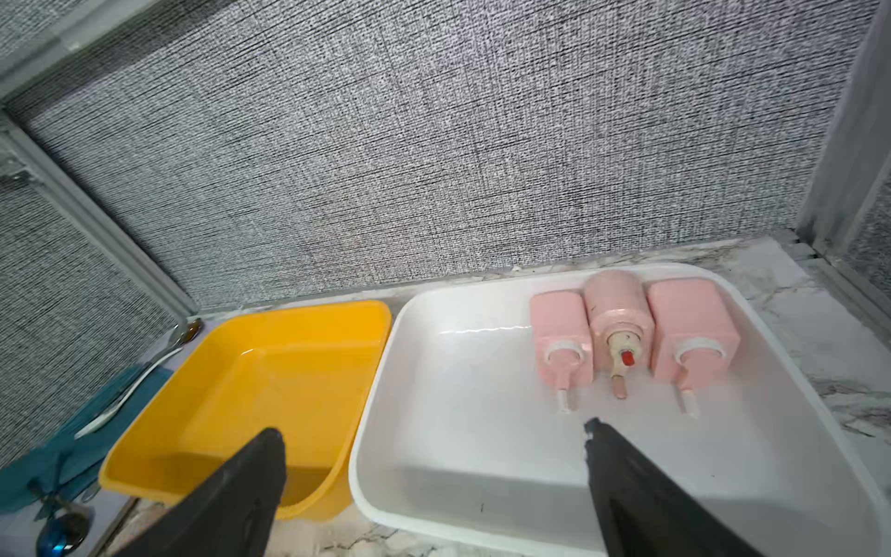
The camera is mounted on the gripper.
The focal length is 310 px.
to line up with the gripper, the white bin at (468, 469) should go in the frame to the left.
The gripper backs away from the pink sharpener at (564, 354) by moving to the left.
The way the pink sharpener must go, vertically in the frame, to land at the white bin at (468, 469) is down.
